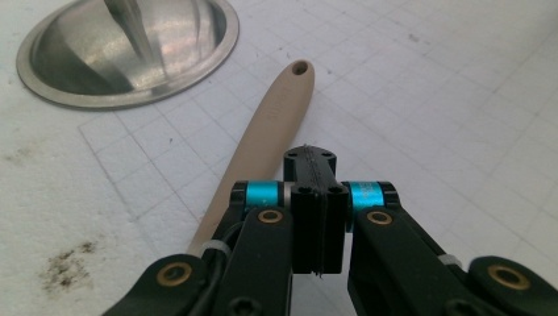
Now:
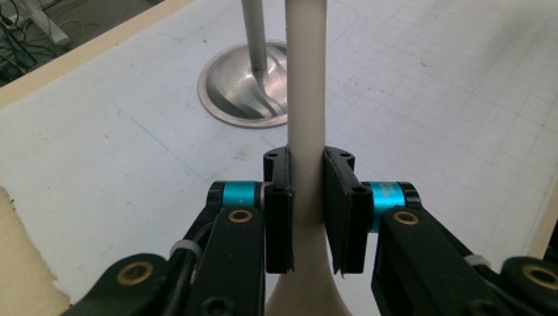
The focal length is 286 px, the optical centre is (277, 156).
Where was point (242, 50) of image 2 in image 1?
out of view
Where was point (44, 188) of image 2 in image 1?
out of view
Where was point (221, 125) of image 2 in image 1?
[25, 98]
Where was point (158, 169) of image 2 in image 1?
out of view
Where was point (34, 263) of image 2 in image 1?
out of view
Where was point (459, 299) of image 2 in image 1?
on the gripper
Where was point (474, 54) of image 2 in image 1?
[504, 31]
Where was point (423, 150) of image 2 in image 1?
hidden
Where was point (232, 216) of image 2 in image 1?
on the gripper
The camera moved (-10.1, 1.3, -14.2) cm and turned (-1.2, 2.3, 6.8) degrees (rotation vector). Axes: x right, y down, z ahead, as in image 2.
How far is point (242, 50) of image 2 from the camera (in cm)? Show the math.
Match in image 1: out of view, so can't triangulate
Estimated depth ≈ 36.4 cm
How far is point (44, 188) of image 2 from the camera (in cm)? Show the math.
Match in image 1: out of view, so can't triangulate
Estimated depth ≈ 26.8 cm
